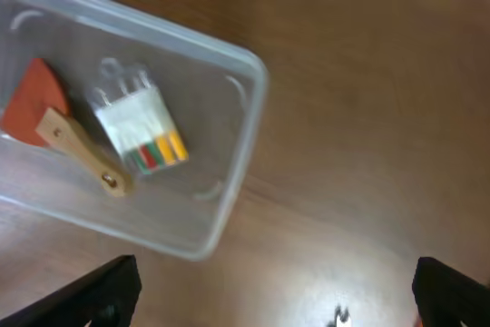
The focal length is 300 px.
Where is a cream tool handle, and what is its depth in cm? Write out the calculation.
Pixel: (61, 131)
Endpoints: (43, 117), (130, 187)
Size in the image = √((130 - 43)² + (187 - 117)²) = 112 px
Physical size ≈ 12.0 cm
Depth = focal length · physical size / size in the image = 300 · 12.0 / 112 = 32.1 cm
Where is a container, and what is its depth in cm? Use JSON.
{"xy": [73, 32], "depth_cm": 32.8}
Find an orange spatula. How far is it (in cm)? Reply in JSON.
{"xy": [36, 121], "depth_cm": 32.9}
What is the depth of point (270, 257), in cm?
36.8
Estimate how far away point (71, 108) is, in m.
0.34
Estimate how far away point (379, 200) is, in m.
0.35
